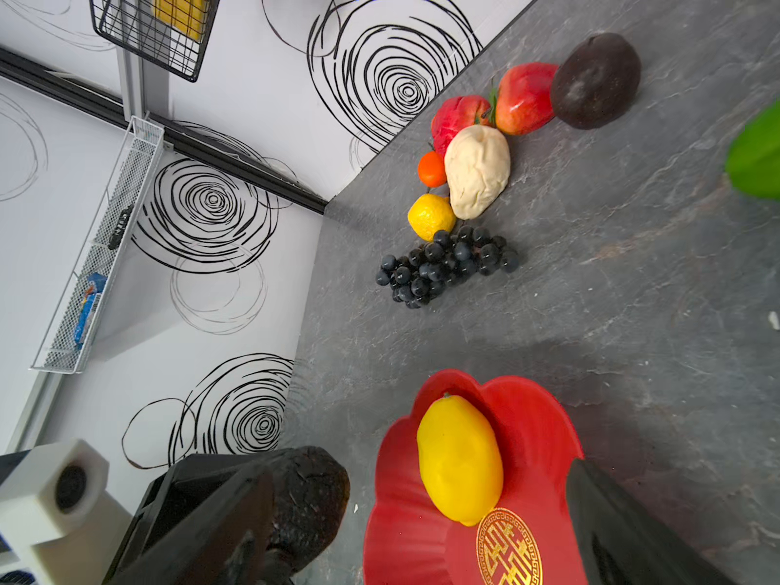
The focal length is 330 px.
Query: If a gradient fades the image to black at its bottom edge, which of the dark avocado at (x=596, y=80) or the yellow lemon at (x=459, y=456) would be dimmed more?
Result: the yellow lemon
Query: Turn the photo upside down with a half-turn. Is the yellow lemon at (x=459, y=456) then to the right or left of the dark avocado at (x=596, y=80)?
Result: right
